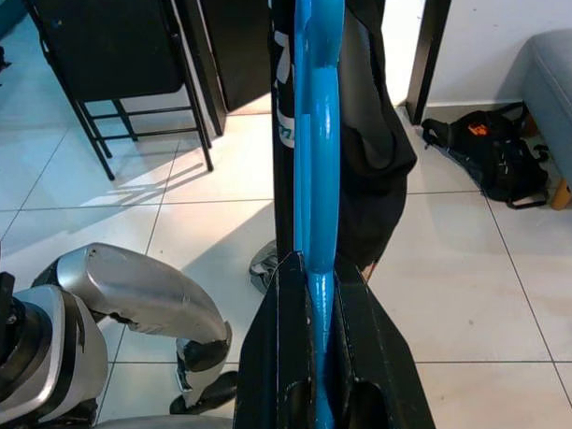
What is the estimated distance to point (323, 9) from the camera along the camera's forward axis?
6.7 centimetres

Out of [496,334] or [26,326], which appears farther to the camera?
[496,334]

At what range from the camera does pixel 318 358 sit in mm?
72

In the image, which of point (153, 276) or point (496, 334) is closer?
point (153, 276)

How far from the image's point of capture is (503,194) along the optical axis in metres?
1.12

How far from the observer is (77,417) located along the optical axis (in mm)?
327

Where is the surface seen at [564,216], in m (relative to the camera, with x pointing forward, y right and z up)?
(1.084, 0.804, -0.005)

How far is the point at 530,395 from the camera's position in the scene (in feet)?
2.73

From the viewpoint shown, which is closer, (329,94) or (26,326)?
(329,94)

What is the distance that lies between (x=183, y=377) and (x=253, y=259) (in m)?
0.46

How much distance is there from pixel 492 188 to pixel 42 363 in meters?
1.18

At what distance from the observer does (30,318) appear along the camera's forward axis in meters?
0.30

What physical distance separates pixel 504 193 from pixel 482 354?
1.603 ft

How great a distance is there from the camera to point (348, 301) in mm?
78

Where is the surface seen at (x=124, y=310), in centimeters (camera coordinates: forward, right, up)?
(44.8, -19.5, -11.6)

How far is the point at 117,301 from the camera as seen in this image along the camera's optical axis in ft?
1.41

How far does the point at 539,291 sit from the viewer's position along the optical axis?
0.96 metres

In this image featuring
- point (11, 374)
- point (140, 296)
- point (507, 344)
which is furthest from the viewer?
point (507, 344)

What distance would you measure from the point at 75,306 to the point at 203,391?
55.7 cm

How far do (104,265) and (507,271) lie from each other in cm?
98.9

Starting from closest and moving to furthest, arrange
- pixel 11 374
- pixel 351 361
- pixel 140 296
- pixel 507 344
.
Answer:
pixel 351 361
pixel 11 374
pixel 140 296
pixel 507 344

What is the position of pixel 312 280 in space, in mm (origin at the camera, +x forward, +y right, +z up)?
(79, 6, -14)

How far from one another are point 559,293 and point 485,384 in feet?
1.06
